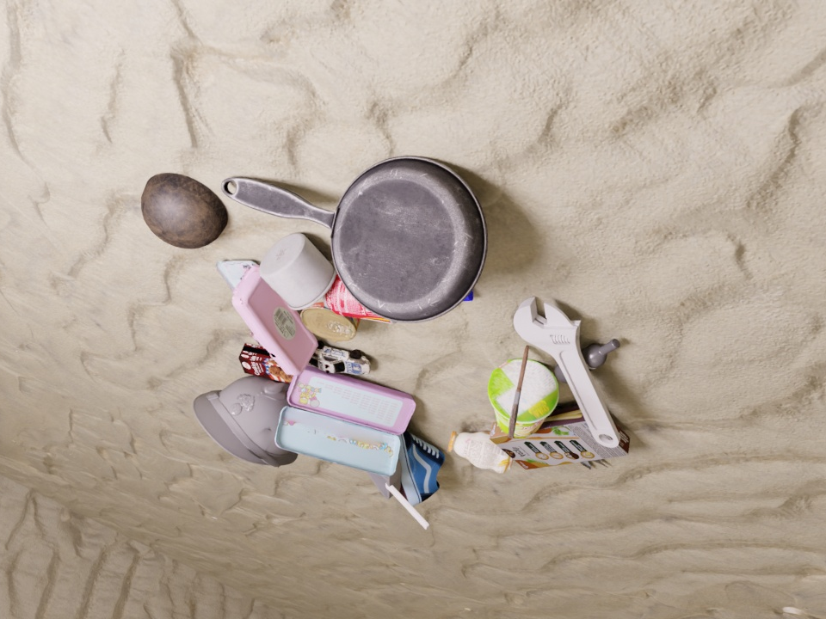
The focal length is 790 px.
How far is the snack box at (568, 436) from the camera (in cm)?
123.2
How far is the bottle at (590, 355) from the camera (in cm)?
105.9
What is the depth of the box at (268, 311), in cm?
119.7
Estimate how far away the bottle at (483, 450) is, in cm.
133.9
